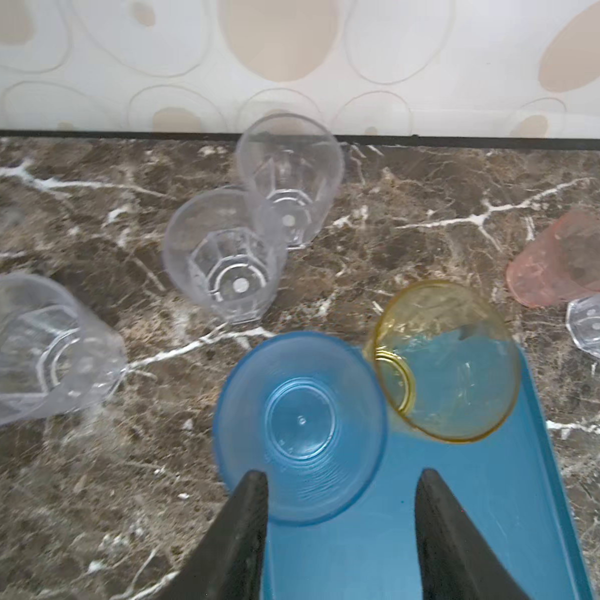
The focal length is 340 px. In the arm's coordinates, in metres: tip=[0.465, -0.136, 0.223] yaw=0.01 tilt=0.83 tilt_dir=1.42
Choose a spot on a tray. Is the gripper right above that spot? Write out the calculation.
Tray: at (349, 557)
Spot straight below the gripper: (310, 468)
Gap right in the image ≈ 0.045 m
Gap up in the image ≈ -0.071 m
Image right, in the arm's axes = (cos(yaw), sin(yaw)) = (cos(0.01), sin(0.01)) = (1.000, 0.010)
Image up, in the arm's axes = (-sin(yaw), cos(yaw)) = (-0.010, 1.000)
Move = gap right × image right + gap up × image up = 0.045 × (1.000, 0.010) + (-0.071) × (-0.010, 1.000) = (0.046, -0.071) m
New position = tip + move = (0.465, -0.136) + (0.046, -0.071) = (0.511, -0.207) m
Distance to move = √(0.046² + (-0.071)²) = 0.085 m
Lined up (within 0.02 m)? 0.085 ≥ 0.02, so no
